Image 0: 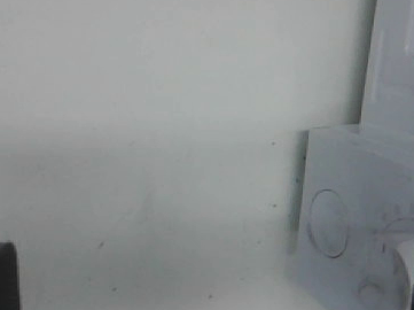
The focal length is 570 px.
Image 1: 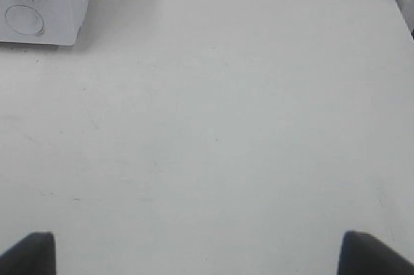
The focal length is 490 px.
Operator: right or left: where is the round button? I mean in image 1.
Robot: left
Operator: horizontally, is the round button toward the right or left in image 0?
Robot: right
